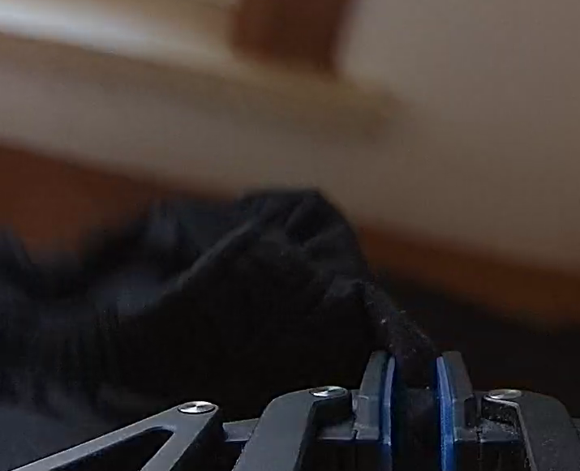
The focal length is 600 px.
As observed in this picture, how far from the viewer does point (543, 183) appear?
18.13 inches

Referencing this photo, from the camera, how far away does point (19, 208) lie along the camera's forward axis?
408 mm

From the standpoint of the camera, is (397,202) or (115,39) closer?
(115,39)

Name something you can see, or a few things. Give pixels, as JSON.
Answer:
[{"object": "crumpled black garment", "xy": [95, 313]}]

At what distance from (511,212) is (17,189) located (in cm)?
39.3

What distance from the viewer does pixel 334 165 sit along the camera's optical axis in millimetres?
466

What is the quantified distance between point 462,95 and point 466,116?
1.8 cm

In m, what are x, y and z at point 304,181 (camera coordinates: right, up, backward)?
(0.011, 0.042, -0.476)

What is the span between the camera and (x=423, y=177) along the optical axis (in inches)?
18.34

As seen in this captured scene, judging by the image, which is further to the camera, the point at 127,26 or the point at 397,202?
the point at 397,202

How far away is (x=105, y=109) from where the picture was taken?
0.449 meters

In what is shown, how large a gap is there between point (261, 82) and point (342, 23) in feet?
0.220

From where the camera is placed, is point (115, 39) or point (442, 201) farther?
point (442, 201)

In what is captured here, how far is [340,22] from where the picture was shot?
38.6 cm

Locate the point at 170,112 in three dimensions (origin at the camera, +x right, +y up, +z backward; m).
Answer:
(-0.092, 0.091, -0.448)

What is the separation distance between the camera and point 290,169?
0.470 meters

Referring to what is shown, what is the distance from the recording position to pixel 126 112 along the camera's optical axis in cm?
45.0

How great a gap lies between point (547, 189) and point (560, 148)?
0.128 ft
